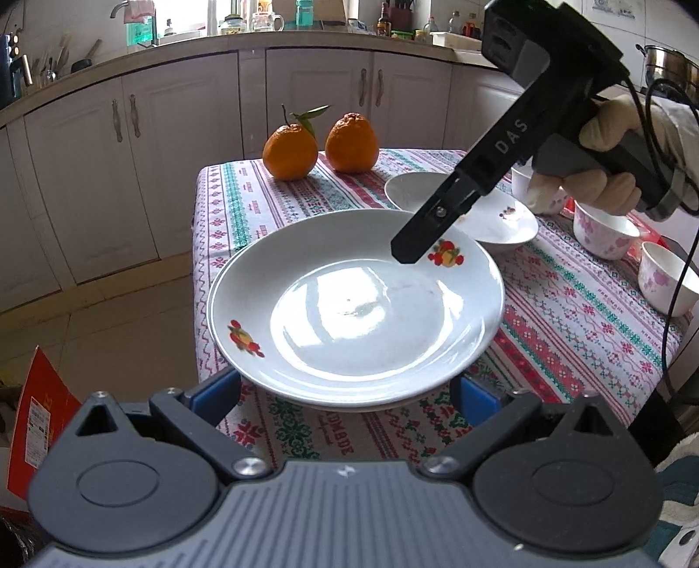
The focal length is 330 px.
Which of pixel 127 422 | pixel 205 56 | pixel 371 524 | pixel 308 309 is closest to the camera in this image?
pixel 371 524

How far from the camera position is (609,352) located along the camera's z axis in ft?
0.686

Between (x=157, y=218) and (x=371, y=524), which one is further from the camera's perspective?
(x=157, y=218)

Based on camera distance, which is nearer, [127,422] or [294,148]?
[127,422]

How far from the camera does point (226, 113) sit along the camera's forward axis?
0.863m

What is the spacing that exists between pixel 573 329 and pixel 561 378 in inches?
2.49

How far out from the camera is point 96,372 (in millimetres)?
791

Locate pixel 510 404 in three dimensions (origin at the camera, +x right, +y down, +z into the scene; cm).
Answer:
(5.0, 3.3, 8.6)

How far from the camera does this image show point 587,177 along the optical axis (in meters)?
0.151

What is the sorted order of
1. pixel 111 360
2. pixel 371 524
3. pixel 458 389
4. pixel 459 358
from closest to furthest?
pixel 371 524, pixel 458 389, pixel 459 358, pixel 111 360

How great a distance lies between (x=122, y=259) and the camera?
978mm

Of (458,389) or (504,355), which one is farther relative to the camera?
(504,355)

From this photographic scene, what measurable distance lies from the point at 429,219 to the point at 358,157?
1.090 ft

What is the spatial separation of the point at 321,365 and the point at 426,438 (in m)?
0.071

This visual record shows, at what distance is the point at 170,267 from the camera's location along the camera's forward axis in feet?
3.591

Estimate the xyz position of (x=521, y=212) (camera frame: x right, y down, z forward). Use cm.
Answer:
(21.5, -10.0, 35.0)

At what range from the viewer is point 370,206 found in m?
0.385

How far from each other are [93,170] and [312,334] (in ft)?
3.428

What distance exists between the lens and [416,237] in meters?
0.163

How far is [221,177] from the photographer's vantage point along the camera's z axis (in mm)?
442

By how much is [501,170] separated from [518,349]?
144 mm

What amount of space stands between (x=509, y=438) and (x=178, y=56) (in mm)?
1074

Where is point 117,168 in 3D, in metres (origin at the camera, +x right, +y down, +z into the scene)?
(-0.725, -0.399, 0.791)
